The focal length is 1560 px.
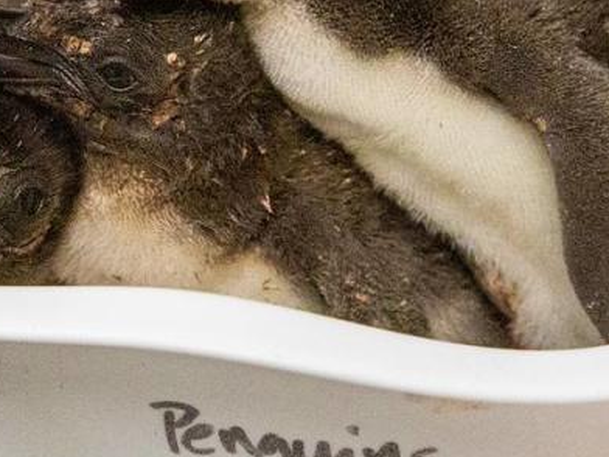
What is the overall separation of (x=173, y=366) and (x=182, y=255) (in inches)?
6.6

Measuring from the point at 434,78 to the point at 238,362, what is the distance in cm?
19

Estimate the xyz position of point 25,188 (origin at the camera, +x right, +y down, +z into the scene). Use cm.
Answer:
(-10, -1, 56)

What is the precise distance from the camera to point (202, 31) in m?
0.56

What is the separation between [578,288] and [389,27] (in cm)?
12

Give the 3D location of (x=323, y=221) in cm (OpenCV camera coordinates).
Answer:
(1, 0, 60)

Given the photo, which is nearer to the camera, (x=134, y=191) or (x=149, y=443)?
(x=149, y=443)

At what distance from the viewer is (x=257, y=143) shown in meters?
0.59

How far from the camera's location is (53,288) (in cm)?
43

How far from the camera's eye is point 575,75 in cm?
56

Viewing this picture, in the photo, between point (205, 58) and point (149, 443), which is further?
point (205, 58)

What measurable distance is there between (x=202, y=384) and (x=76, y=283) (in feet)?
0.59

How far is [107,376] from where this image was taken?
433mm

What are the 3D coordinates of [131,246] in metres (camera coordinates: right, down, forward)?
(-0.06, 0.01, 0.59)

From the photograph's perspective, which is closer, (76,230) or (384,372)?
(384,372)

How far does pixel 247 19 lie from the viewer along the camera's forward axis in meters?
0.57

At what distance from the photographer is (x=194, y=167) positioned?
1.89ft

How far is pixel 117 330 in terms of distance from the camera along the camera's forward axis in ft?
1.34

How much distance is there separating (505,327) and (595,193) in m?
0.10

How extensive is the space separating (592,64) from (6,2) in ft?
0.74

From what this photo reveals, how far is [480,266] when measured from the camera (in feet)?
2.06
